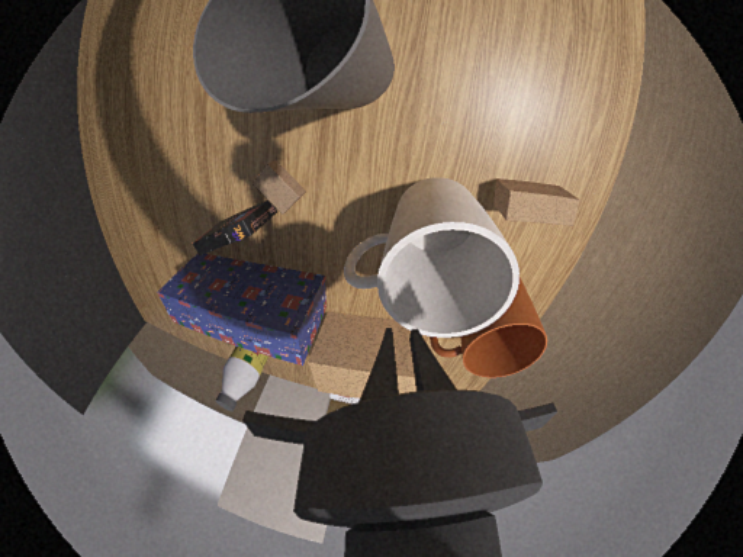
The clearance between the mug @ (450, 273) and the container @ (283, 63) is 8.7cm.
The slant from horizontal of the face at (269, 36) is 89°.
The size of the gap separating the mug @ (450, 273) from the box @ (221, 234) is 10.2cm.
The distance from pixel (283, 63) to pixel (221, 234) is 18.2cm.
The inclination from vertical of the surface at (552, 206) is 90°.
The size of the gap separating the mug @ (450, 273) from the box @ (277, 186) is 8.0cm.
